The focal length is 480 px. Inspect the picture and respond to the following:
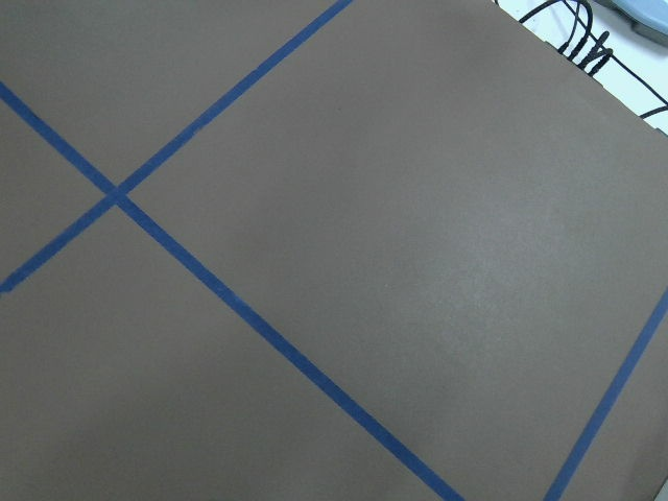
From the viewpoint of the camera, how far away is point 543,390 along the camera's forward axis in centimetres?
37.6

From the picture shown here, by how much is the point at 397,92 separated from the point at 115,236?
27.0cm

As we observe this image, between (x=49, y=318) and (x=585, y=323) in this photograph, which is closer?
(x=49, y=318)

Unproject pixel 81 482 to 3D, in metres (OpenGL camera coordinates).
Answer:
(-0.162, -0.150, -0.308)

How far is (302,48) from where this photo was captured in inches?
17.30

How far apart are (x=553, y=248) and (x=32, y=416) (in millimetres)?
415

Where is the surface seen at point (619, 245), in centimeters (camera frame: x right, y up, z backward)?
(25.3, 0.3, -42.9)

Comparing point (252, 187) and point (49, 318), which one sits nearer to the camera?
point (49, 318)

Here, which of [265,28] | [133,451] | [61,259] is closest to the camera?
[133,451]

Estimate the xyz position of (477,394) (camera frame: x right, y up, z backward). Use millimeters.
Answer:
(108, -110, -367)

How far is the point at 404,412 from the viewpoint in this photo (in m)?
0.354

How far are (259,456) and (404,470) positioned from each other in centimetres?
10.3

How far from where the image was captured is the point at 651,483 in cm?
36.7

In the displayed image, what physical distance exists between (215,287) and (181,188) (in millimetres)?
85

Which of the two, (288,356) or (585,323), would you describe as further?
(585,323)

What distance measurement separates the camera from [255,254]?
37.3 centimetres

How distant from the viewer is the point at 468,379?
0.369 metres

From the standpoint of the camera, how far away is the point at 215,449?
326 mm

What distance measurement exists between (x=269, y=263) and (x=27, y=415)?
189 millimetres

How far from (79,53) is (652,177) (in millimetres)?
527

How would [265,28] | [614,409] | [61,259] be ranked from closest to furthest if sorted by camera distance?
[61,259], [614,409], [265,28]

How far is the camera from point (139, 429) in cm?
32.3

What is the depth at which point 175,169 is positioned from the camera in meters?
0.384
